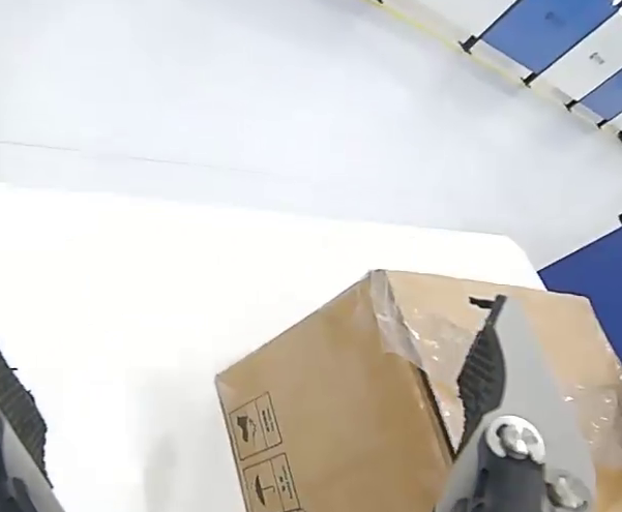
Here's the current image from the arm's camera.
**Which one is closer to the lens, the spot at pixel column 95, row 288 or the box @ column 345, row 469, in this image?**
Looks like the box @ column 345, row 469.

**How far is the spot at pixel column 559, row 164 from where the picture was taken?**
Its depth is about 4.667 m.

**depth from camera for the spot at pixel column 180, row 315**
Roughly 0.361 m from the viewpoint.

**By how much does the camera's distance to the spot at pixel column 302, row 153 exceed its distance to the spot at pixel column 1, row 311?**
Something like 1.677 m.

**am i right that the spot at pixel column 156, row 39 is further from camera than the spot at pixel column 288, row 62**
no

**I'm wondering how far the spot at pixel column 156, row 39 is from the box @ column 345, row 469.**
Roughly 1.761 m in a straight line.

